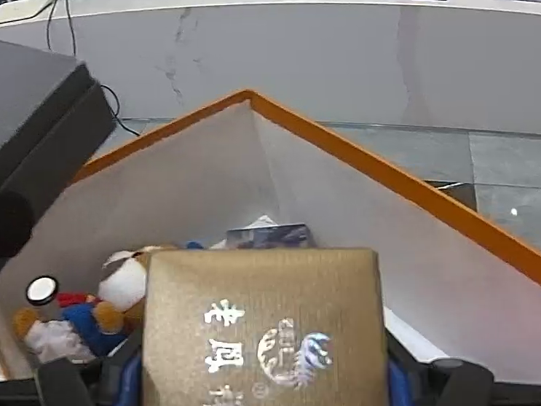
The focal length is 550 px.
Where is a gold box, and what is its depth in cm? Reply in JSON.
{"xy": [265, 361], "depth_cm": 11.2}
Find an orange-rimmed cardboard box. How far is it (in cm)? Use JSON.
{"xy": [471, 292], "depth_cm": 26.5}
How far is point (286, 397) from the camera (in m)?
0.108
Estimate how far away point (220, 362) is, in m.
0.111
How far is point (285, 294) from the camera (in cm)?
11.9
